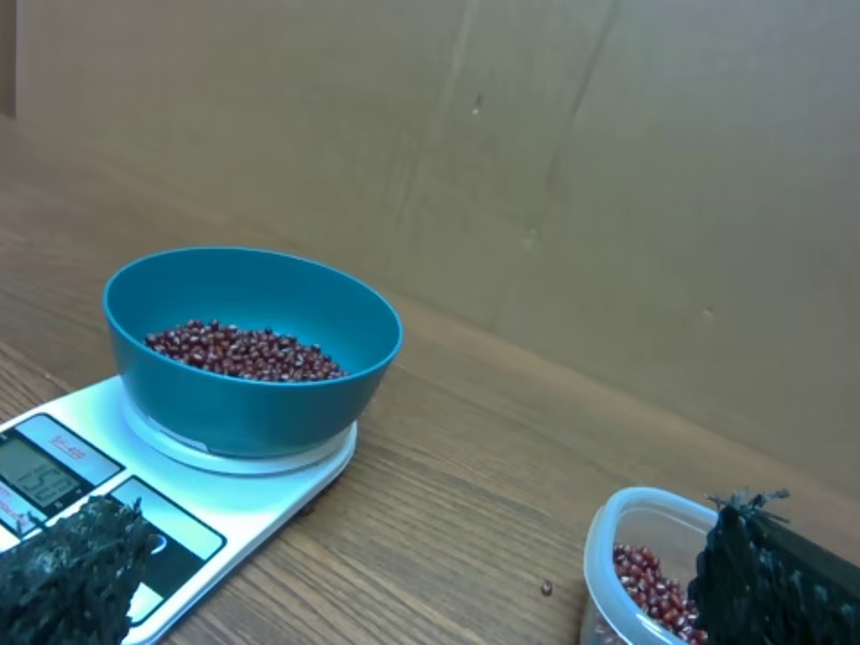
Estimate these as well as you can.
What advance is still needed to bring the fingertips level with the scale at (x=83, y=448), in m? 0.183 m
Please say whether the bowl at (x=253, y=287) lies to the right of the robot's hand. No
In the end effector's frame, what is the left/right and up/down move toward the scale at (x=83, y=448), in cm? Left: 18.9 cm, then down: 12.3 cm
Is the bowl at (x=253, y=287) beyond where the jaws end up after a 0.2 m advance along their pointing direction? Yes
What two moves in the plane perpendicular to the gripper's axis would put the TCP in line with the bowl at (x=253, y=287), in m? Left: 0.127 m, then down: 0.079 m
